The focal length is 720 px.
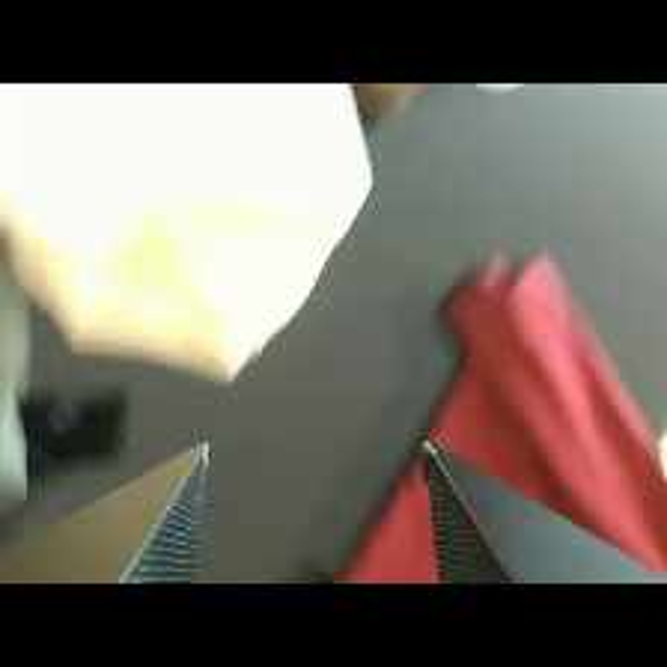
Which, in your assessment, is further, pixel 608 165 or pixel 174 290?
pixel 608 165

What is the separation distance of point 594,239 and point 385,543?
24.9cm

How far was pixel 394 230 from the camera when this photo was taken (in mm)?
427

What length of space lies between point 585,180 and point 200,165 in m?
0.277

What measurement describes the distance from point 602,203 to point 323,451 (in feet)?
0.868

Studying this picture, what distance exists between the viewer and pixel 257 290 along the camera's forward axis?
36.3 cm

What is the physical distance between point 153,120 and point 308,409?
6.66 inches

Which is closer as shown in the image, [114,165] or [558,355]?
[114,165]

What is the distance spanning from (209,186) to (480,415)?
213mm

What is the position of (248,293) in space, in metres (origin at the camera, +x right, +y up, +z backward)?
(-0.031, 0.026, -0.360)

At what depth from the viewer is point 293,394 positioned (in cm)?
39.2

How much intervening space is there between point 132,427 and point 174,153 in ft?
0.447

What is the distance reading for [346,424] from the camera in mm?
402

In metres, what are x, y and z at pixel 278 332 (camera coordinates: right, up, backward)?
(-0.018, 0.007, -0.393)

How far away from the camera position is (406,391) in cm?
41.8

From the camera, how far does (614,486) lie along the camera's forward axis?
0.466m

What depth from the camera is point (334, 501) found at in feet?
1.301

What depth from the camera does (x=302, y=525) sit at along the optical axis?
0.389 meters

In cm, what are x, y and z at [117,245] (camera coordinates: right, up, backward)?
(-9.0, 4.6, -33.2)

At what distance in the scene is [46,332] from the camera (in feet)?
1.141

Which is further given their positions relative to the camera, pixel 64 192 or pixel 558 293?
pixel 558 293
